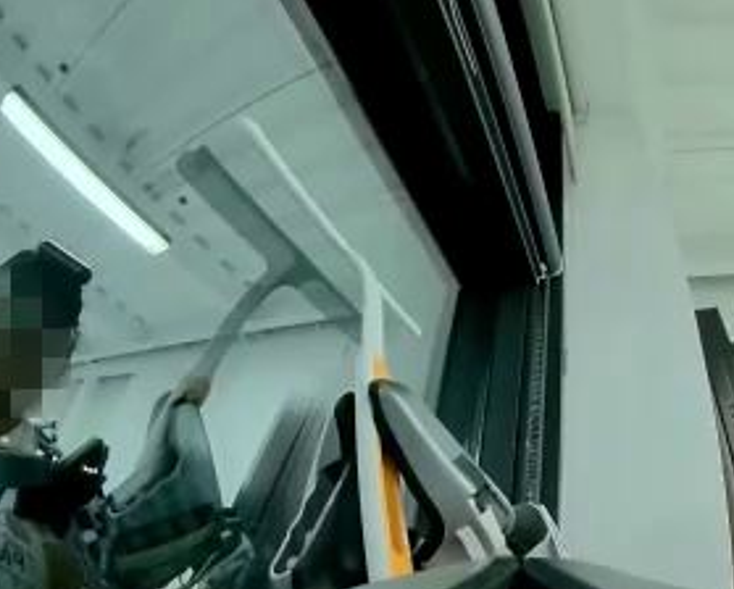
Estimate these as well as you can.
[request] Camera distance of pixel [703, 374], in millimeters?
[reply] 456 millimeters.
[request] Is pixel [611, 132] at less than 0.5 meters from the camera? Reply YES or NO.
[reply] NO.
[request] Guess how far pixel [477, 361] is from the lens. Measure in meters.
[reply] 0.630 meters.
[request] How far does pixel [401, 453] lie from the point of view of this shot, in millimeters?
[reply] 184 millimeters.
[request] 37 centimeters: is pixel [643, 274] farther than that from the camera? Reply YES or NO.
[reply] YES.
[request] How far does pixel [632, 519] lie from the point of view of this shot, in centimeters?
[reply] 38.7 centimeters.
